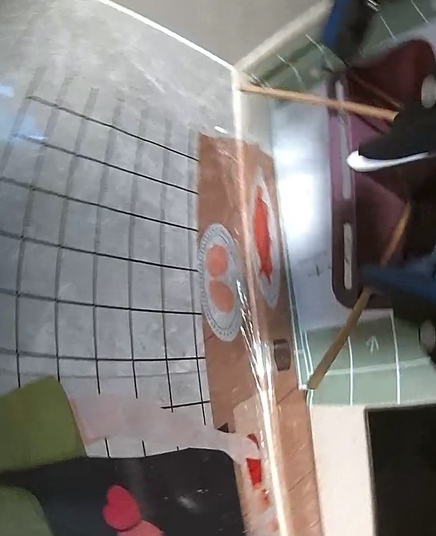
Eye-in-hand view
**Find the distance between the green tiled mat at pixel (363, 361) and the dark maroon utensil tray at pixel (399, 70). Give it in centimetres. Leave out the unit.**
26.5

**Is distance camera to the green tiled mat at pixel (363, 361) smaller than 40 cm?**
Yes.

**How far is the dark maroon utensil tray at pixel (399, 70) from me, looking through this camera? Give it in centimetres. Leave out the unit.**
19.0

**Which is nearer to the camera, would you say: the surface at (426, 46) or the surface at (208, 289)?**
surface at (426, 46)

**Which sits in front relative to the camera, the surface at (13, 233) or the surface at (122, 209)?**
surface at (13, 233)

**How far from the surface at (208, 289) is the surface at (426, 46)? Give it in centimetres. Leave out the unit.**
27.9

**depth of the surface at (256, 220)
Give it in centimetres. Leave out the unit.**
35.7

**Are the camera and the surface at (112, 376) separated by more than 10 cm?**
Yes.

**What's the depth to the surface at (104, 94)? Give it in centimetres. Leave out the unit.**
27.7

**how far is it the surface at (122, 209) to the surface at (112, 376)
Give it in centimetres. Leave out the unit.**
13.7

